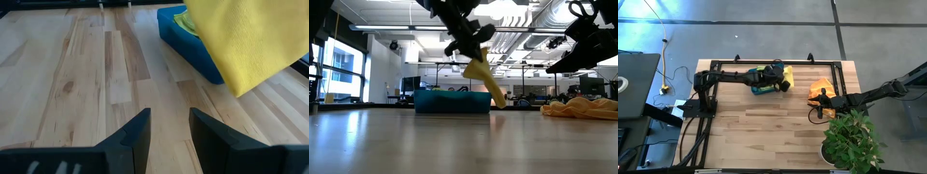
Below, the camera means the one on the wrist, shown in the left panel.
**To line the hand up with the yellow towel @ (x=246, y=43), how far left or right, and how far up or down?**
right by 4.0 in, up by 1.5 in

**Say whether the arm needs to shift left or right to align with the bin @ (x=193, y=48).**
right

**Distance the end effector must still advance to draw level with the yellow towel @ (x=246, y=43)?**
4.3 in

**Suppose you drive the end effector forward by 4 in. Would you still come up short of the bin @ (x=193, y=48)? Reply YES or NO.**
YES

